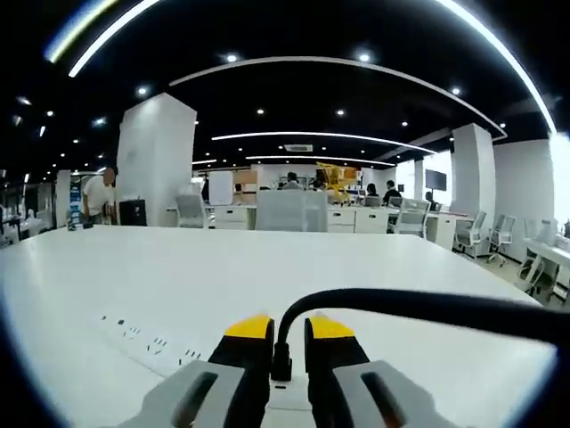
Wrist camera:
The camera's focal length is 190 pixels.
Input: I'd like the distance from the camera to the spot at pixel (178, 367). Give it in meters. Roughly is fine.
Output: 0.11
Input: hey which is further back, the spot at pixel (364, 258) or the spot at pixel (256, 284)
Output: spot at pixel (364, 258)
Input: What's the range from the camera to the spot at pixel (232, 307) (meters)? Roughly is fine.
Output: 0.23
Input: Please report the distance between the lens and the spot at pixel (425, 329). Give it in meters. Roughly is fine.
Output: 0.16
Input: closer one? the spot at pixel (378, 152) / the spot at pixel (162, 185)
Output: spot at pixel (162, 185)
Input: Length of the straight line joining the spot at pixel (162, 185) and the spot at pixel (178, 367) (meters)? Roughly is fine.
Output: 2.79
